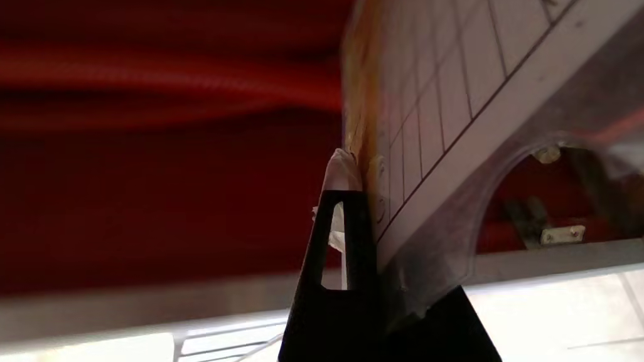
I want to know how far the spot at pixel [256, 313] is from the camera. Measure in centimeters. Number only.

19.6

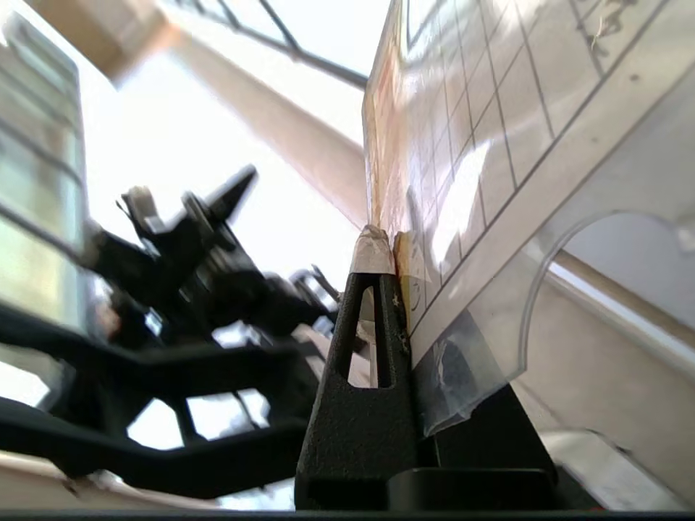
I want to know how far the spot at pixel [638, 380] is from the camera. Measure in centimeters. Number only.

124.0

